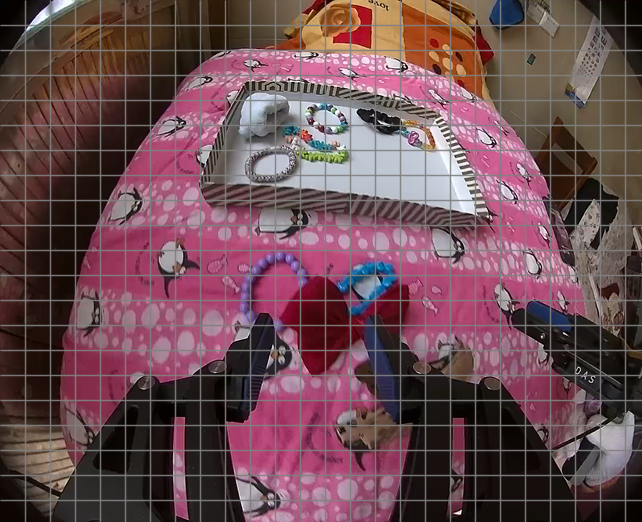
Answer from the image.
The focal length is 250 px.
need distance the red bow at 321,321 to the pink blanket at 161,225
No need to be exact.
Just about 7 in.

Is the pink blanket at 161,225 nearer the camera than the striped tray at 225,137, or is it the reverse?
The pink blanket is closer to the camera.

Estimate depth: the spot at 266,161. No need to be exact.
Approximately 11 in.

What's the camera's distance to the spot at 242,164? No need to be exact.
Looks like 10 in.

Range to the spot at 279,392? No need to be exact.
Roughly 7 in from the viewpoint.

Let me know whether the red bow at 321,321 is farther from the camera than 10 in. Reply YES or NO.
NO

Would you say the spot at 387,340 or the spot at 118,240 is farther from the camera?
My answer is the spot at 118,240.

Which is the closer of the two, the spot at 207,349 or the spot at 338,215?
The spot at 207,349 is the nearer one.

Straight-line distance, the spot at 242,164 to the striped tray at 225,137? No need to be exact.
Roughly 2 in.

